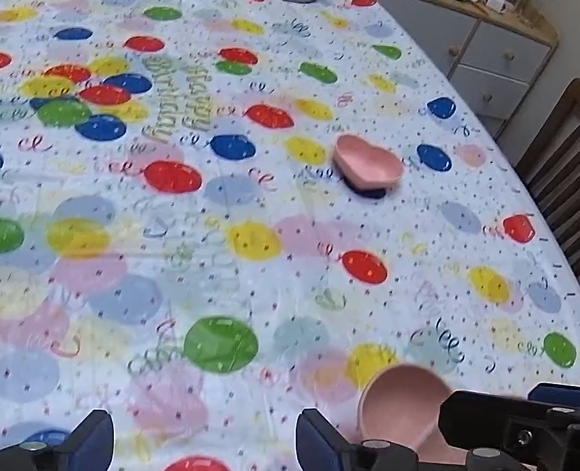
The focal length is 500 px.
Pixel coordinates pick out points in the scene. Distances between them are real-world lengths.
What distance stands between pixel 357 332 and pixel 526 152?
1.120 metres

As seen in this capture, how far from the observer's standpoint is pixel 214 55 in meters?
0.576

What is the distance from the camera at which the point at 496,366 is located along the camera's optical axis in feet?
1.331

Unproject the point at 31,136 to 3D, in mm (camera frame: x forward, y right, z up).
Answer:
(410, -230, 96)

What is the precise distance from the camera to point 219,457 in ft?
0.937

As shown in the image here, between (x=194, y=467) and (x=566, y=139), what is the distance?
1230 mm

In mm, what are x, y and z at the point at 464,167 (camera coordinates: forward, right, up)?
(587, 213, 86)

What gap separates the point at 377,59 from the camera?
0.700 m

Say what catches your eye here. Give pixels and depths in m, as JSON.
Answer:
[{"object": "balloon-print tablecloth", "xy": [144, 229], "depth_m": 0.380}, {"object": "heart bowl", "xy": [368, 163], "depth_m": 0.519}]

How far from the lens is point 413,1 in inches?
37.88

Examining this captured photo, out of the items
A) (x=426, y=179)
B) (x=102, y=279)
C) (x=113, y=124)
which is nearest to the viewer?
(x=102, y=279)

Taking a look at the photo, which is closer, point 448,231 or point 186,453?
point 186,453

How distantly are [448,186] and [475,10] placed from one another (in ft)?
2.397

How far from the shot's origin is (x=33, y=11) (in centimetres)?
55.5

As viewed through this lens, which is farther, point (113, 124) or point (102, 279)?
point (113, 124)

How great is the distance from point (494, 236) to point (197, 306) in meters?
0.338

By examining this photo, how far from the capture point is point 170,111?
48.4cm

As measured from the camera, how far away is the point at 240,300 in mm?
366
